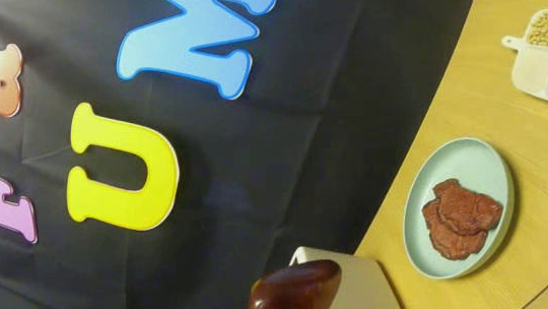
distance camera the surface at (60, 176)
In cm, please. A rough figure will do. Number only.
73

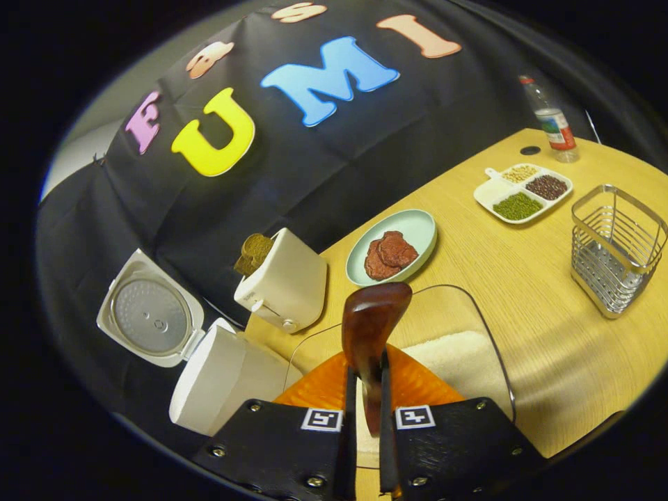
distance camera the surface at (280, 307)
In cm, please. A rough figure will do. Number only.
41

